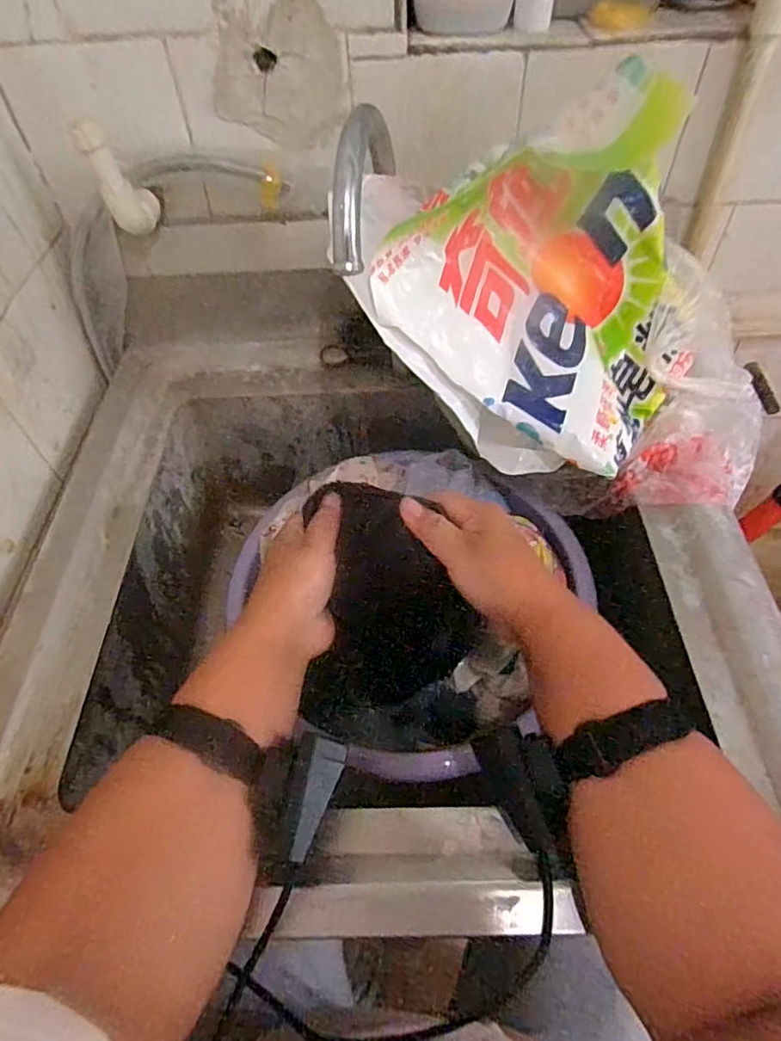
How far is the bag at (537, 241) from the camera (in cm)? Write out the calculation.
Opposite edges: (618, 67), (616, 474)
Actual span ≈ 34.5 cm
Span in the image = √((618 - 616)² + (474 - 67)²) = 407 px
Focal length ≈ 580 px
Depth = focal length × actual span / span in the image = 580 × 34.5 / 407 = 49.2 cm
